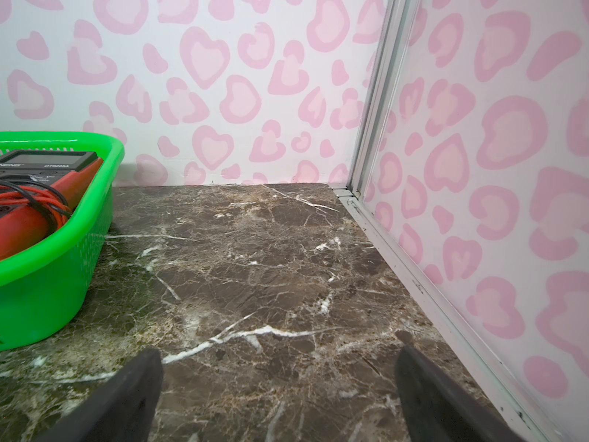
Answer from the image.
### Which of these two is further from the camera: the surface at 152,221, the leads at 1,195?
the surface at 152,221

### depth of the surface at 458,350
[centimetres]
24.0cm

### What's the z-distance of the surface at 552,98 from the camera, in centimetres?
25.2cm

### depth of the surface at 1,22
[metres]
0.300m

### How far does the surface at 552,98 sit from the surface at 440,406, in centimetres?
31.2cm

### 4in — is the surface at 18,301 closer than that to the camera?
no

